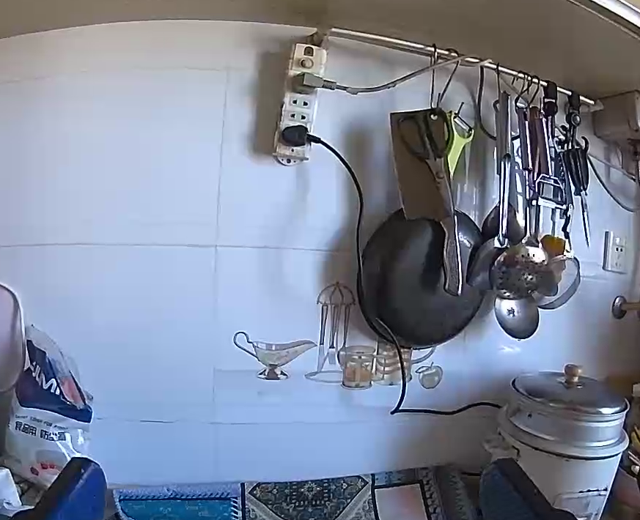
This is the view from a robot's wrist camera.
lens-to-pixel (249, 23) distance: 695 mm
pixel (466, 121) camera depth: 775 mm
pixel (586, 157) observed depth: 742 mm
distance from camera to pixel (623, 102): 738 mm
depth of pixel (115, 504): 606 mm
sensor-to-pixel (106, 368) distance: 668 mm
